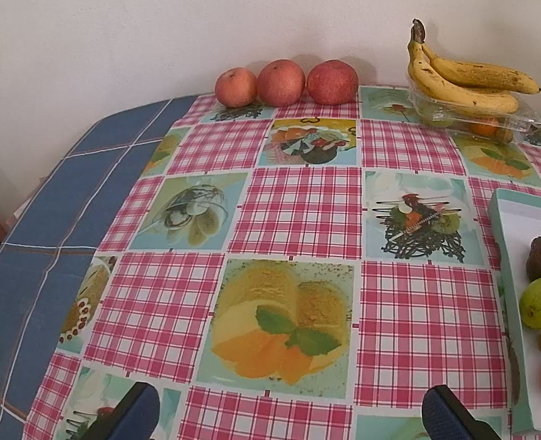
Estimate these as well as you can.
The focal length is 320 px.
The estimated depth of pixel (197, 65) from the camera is 55cm.
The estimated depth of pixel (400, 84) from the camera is 50cm.
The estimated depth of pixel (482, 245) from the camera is 25cm.
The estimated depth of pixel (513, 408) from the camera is 15cm.
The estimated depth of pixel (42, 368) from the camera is 24cm.
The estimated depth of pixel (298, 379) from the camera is 20cm.
